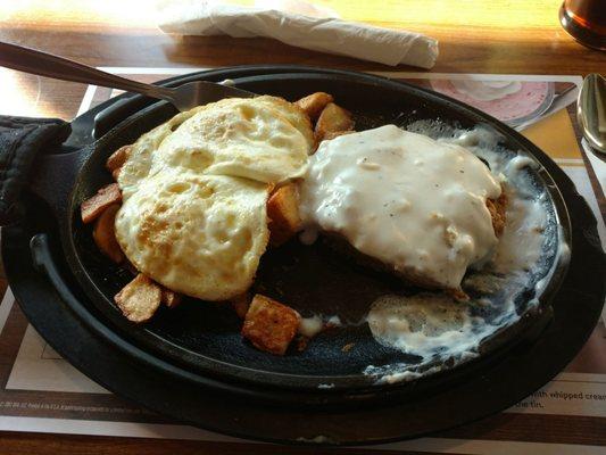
Estimate the fried egg at [208, 192]'s real width, not how big it looks in the image. 79 millimeters
Please check if the cast iron skillet at [312, 267]'s width goes beyond 300 millimeters. no
